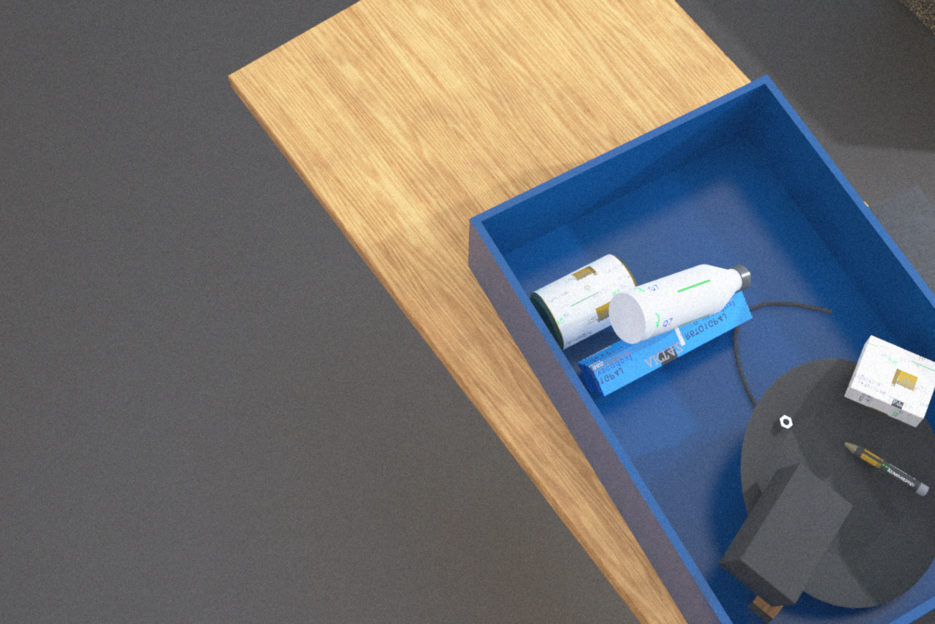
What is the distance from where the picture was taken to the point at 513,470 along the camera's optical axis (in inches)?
93.41

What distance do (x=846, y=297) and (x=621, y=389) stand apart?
297 millimetres

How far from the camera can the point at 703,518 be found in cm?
149.3

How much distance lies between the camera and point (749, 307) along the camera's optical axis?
1.593m

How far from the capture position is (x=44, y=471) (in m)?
2.361

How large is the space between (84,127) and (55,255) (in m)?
0.279

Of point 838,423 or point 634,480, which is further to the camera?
point 838,423

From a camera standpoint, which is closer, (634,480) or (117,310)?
(634,480)

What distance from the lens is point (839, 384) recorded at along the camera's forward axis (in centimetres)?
149.3

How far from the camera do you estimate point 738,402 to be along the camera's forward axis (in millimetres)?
1549

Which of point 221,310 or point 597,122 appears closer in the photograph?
point 597,122

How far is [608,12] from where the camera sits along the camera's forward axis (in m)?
1.773

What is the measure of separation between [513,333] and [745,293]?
0.283 meters

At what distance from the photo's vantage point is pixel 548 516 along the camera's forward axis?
2.340m

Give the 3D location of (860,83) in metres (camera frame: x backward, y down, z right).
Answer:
(-2.708, -0.456, 0.785)

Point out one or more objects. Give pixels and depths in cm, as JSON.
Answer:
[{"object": "bottle", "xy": [674, 300], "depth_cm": 144.0}, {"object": "box", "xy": [786, 535], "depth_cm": 135.1}]

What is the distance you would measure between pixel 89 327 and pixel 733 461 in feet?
4.528

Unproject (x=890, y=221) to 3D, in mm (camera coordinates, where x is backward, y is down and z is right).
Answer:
(-1650, -110, 516)
